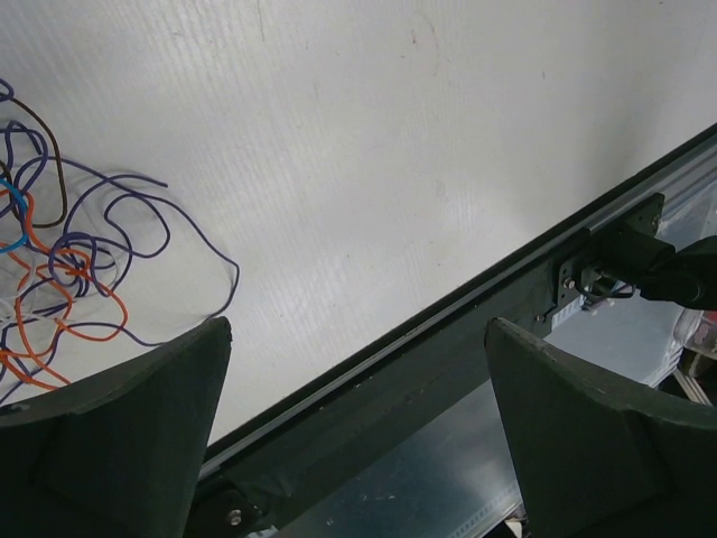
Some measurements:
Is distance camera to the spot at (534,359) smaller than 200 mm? yes
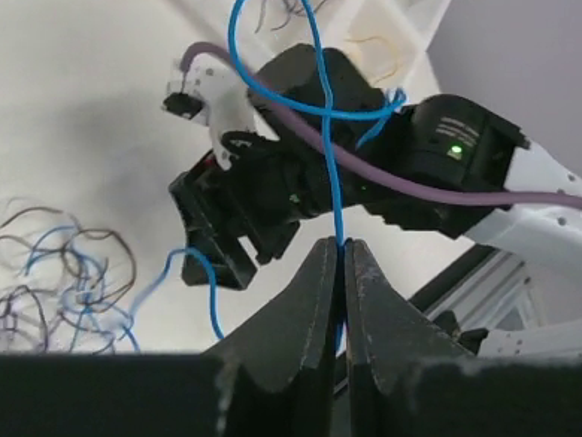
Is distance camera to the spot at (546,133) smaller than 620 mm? no
